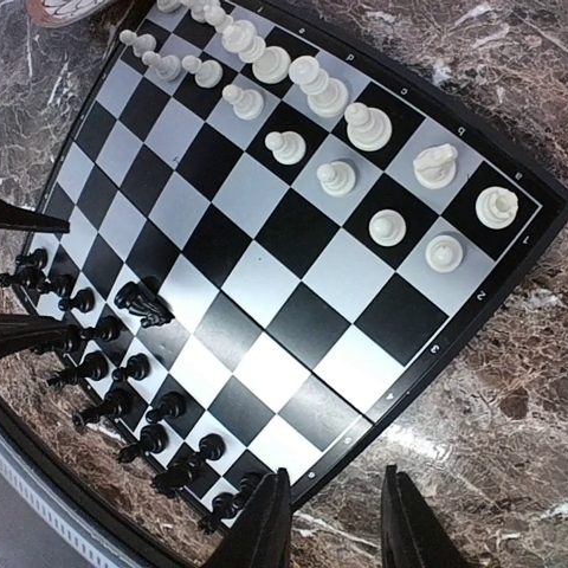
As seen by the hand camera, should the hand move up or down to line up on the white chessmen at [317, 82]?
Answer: The gripper should go up.
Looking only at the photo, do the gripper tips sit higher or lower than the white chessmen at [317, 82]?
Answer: The gripper tips are lower in the photo.
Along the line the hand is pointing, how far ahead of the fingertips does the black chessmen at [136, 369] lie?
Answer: 112 mm or so.
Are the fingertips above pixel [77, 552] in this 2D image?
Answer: Yes.
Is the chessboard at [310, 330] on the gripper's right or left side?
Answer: It's left for the chessboard at [310, 330].
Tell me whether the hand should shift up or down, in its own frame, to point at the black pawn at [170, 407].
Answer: For pointing at the black pawn at [170, 407], the required vertical shift in the gripper frame is down.
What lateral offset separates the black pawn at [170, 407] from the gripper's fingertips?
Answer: Probably 95 mm to the left.
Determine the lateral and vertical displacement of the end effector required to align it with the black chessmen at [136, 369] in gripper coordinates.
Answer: It's 118 mm to the left and 52 mm down.
